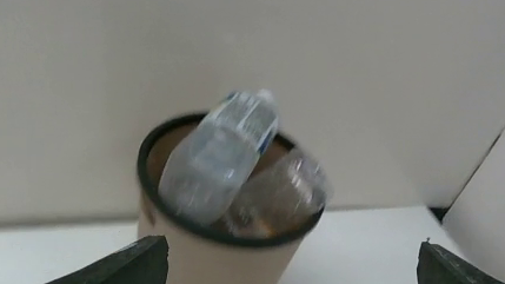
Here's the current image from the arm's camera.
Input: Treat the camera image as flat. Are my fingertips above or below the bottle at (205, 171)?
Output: below
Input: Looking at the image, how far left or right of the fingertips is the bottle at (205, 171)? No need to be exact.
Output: left by 3 inches
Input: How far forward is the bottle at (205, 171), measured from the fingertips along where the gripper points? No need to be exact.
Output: 8 inches
